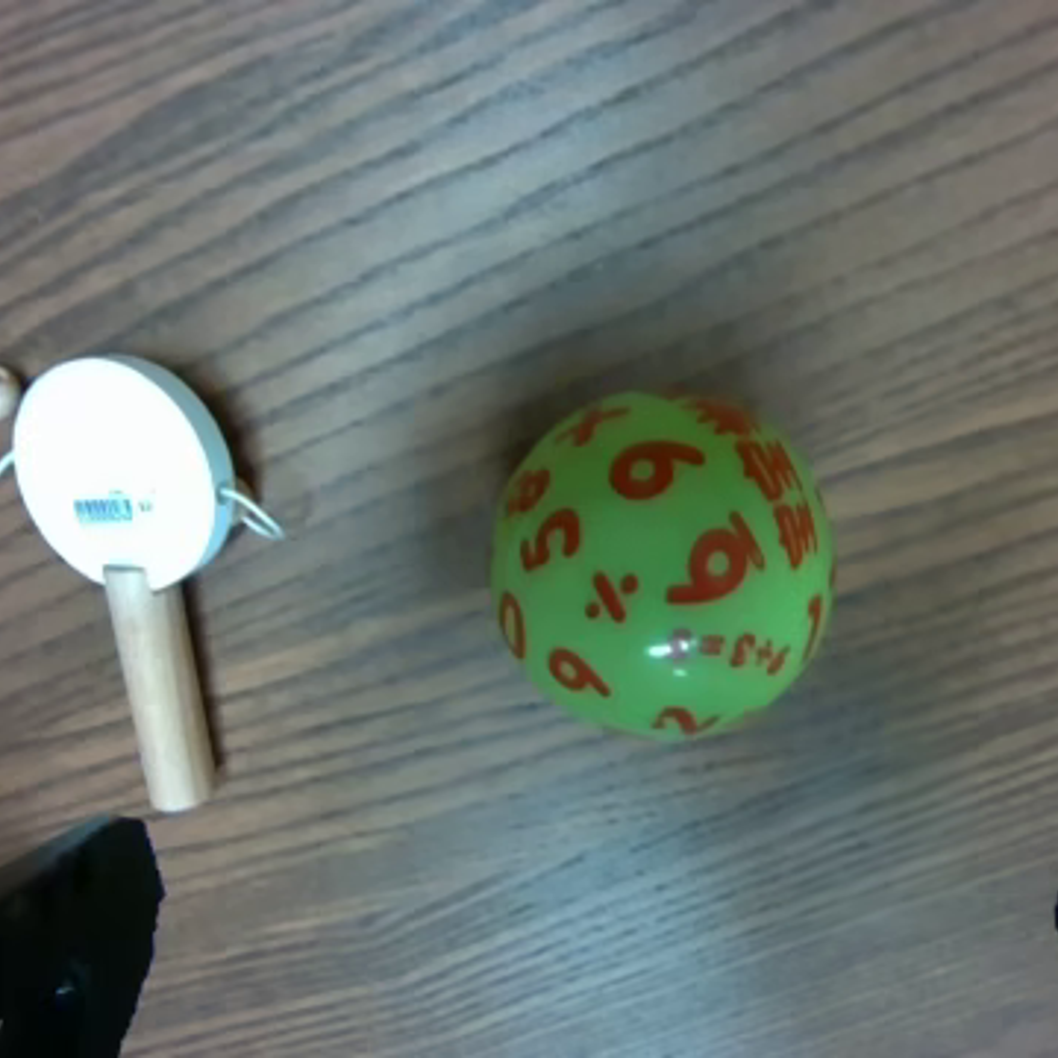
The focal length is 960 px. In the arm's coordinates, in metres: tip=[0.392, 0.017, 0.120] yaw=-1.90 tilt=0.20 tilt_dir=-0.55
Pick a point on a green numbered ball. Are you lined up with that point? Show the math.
Green numbered ball: at (665, 530)
Where the gripper would land: (578, 646)
Offset right in the image ~ 0.014 m
Offset up in the image ~ 0.020 m
Image right, in the arm's axes = (cos(yaw), sin(yaw)) = (cos(-1.90), sin(-1.90)) = (-0.323, -0.946)
Image up, in the arm's axes = (-sin(yaw), cos(yaw)) = (0.946, -0.323)
Move = offset right * image right + offset up * image up = 0.014 * (-0.323, -0.946) + 0.020 * (0.946, -0.323) = (0.014, -0.020) m
New position = tip + move = (0.392, 0.017) + (0.014, -0.020) = (0.406, -0.003) m
Length of the move = sqrt(0.014**2 + (-0.020)**2) = 0.024 m
Lined up (within 0.02 m)? 0.024 >= 0.02, so no
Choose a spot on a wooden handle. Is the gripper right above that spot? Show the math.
Wooden handle: at (148, 612)
Where the gripper would land: (578, 646)
Offset right in the image ~ -0.093 m
Offset up in the image ~ -0.010 m (as if seen from straight overhead; perspective puts the point's pixel above the landing spot)
Image right, in the arm's axes = (cos(yaw), sin(yaw)) = (cos(-1.90), sin(-1.90)) = (-0.323, -0.946)
Image up, in the arm's axes = (-sin(yaw), cos(yaw)) = (0.946, -0.323)
Move = offset right * image right + offset up * image up = -0.093 * (-0.323, -0.946) + (-0.010) * (0.946, -0.323) = (0.021, 0.091) m
New position = tip + move = (0.392, 0.017) + (0.021, 0.091) = (0.413, 0.108) m
Length of the move = sqrt(0.021**2 + 0.091**2) = 0.093 m
Lined up (within 0.02 m)? 0.093 >= 0.02, so no
